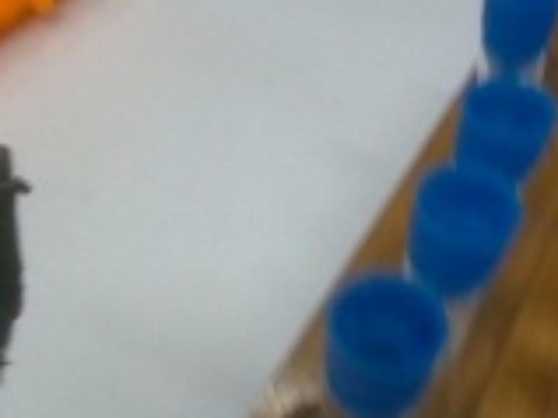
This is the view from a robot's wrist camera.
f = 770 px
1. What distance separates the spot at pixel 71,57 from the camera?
roughly 14.2 inches
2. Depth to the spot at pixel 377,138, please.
roughly 12.2 inches
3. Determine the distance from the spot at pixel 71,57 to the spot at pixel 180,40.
roughly 2.1 inches
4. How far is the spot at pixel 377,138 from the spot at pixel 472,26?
roughly 3.6 inches
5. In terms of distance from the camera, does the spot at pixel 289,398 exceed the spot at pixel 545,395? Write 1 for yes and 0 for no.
0
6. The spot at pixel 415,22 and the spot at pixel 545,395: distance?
roughly 8.0 inches
